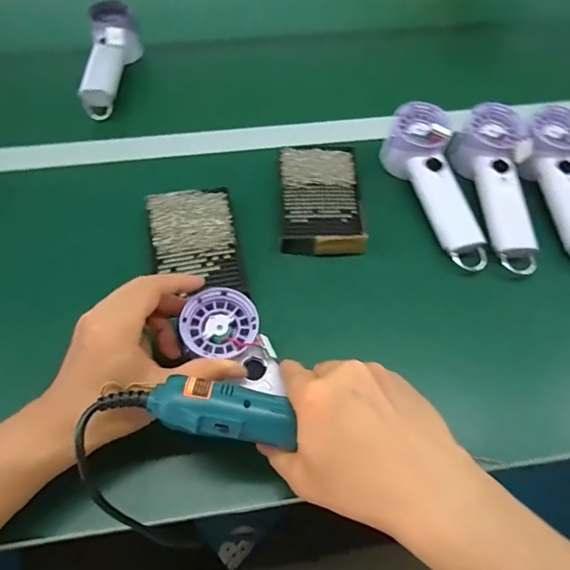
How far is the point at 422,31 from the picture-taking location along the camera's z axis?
114.2cm

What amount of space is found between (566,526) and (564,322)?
606mm

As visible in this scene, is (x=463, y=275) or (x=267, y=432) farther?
(x=463, y=275)

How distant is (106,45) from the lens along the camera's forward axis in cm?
60.4

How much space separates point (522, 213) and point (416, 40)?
0.869 m

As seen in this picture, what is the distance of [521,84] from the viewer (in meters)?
1.197

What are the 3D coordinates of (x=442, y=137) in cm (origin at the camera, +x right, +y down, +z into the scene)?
(17.2, -16.1, 50.1)

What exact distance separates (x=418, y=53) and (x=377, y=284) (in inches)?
34.30

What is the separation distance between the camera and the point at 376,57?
3.816 ft

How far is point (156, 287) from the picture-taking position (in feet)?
1.086

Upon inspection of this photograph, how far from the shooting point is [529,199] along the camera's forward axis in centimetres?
52.3

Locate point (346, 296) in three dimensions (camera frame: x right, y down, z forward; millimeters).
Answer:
(78, 15, 577)

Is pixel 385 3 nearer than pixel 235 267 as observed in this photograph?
No

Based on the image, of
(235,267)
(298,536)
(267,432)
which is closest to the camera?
(267,432)

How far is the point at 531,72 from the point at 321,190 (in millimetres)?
996

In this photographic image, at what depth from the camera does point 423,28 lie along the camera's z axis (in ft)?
3.736

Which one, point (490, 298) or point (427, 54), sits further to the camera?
point (427, 54)

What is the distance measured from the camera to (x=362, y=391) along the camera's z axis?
0.268 meters

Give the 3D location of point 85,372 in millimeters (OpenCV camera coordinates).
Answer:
(-133, 58, 301)

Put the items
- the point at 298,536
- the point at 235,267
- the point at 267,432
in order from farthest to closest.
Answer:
1. the point at 298,536
2. the point at 235,267
3. the point at 267,432

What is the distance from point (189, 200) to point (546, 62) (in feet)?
3.682

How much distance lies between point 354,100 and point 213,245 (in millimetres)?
905

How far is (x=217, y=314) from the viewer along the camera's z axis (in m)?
0.383
